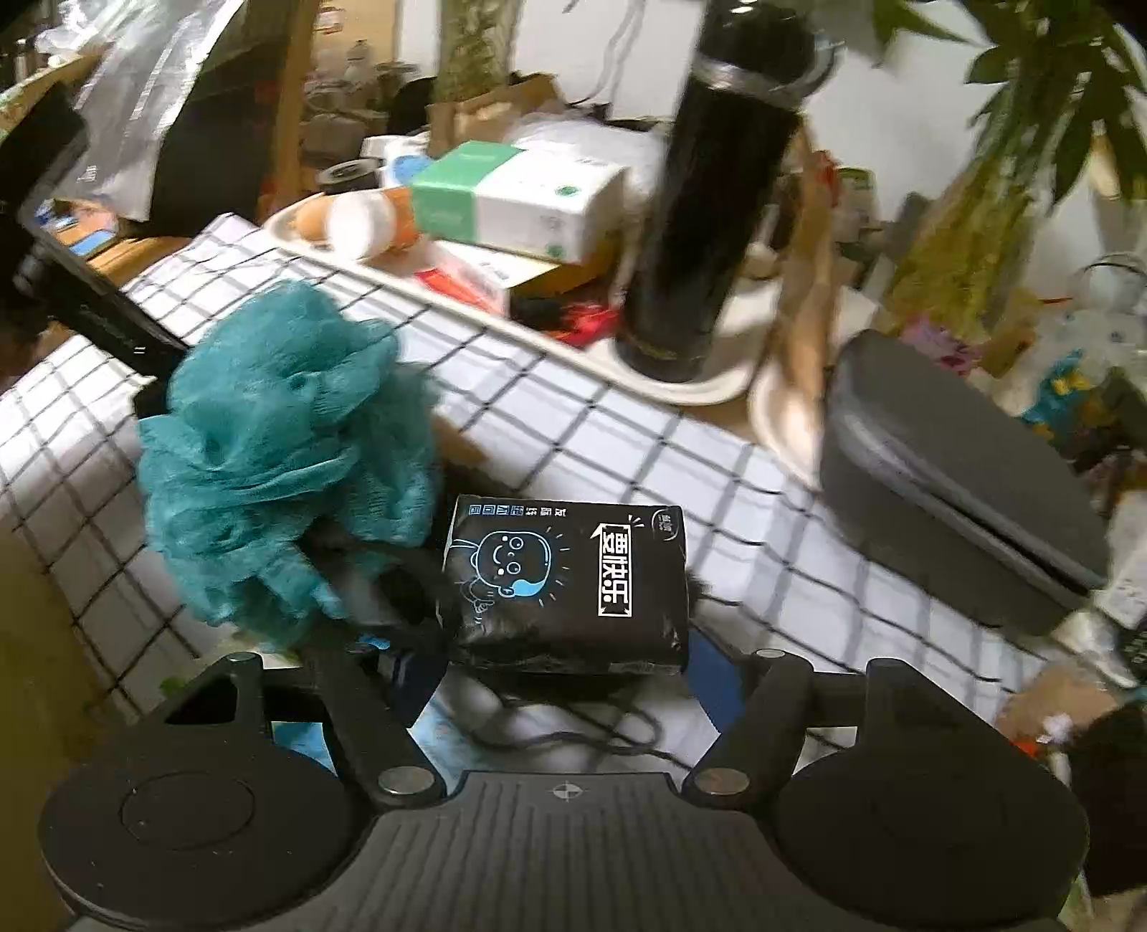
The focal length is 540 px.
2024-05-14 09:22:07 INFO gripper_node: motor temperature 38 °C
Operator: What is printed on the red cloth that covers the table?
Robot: The cloth is not red; it is white with a grid of dark lines.
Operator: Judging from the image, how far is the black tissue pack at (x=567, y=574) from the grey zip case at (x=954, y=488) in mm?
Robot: 200 millimeters.
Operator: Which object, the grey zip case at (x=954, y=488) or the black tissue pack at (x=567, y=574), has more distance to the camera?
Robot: The grey zip case.
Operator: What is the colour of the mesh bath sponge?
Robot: Teal
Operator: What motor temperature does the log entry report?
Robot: The log entry reports a motor temperature of 38 °C.
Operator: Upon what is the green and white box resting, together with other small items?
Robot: On a light-coloured tray
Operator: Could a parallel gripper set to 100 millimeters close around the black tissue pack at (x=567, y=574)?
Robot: Yes.
